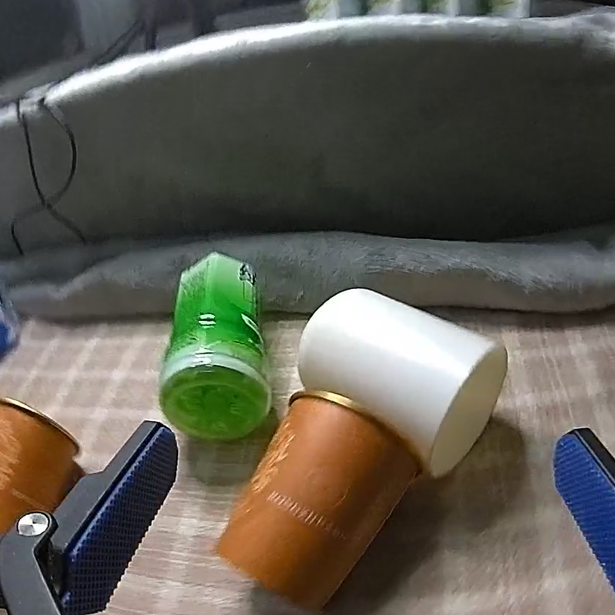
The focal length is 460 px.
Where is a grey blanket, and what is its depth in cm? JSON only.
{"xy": [596, 267], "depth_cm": 29.5}
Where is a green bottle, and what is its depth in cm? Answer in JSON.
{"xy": [216, 394], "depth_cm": 23.9}
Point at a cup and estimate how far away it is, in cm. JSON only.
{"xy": [331, 474], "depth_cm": 17.5}
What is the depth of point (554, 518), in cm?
20.1
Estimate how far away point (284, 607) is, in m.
0.18
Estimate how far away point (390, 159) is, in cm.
32.4
